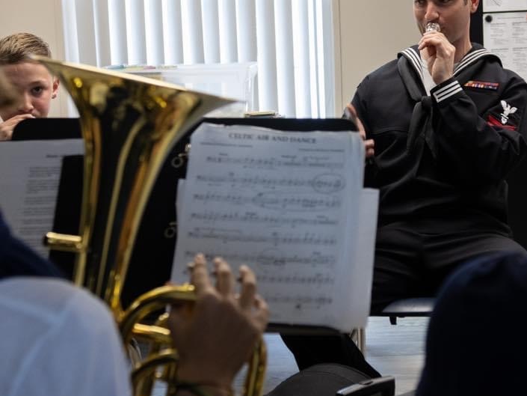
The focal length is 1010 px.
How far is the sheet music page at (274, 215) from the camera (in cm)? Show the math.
Edges: (274, 129), (275, 329)
Actual size ≈ 28.5 cm
Size in the image = √((275 − 274)² + (329 − 129)²) = 200 px
Depth = focal length × actual size / size in the image = 1010 × 28.5 / 200 = 143.9 cm
